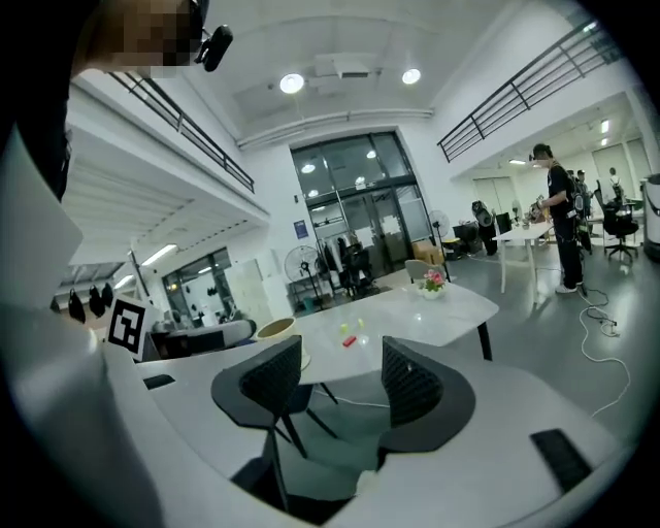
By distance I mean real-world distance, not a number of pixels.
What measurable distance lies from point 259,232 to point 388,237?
3.632 meters

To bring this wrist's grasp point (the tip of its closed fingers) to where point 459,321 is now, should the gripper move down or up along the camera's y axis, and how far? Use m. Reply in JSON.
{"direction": "down", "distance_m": 0.185}

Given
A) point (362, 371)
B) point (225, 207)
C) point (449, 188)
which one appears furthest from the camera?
point (449, 188)

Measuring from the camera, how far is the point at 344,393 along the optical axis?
1102mm

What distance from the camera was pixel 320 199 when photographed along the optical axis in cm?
420.2

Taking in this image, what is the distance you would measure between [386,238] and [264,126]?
4823 millimetres

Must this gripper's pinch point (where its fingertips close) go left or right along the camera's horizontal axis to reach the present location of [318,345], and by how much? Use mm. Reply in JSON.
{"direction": "left", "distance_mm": 92}

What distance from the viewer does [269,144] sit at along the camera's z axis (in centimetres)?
377.5

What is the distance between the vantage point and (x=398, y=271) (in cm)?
441.1

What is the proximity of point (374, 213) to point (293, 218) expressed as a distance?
2.315m

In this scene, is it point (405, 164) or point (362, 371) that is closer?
point (362, 371)

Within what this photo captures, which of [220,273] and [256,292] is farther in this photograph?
[220,273]

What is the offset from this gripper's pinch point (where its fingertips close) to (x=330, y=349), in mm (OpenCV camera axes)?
(-28, 341, 554)

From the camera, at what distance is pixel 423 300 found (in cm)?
81.1

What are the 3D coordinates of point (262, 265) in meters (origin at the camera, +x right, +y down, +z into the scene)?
(-1.858, 0.061, 3.607)

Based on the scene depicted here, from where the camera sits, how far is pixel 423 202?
448.6 cm

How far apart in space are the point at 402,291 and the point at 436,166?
17.561ft

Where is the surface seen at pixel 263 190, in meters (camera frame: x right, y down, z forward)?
(-2.061, -2.015, 3.841)

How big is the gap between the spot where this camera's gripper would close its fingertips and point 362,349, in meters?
0.589

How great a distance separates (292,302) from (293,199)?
8.858 ft

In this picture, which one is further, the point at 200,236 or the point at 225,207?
the point at 200,236

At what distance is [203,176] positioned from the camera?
1.481 m

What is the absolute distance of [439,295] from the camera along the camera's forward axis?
0.767 m

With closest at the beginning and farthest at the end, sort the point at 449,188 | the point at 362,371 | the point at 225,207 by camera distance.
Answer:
the point at 362,371 < the point at 225,207 < the point at 449,188

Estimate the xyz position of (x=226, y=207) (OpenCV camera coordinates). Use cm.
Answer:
(-185.3, -91.8, 218.3)

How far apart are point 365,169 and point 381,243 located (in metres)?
2.382

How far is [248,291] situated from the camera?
11.548ft
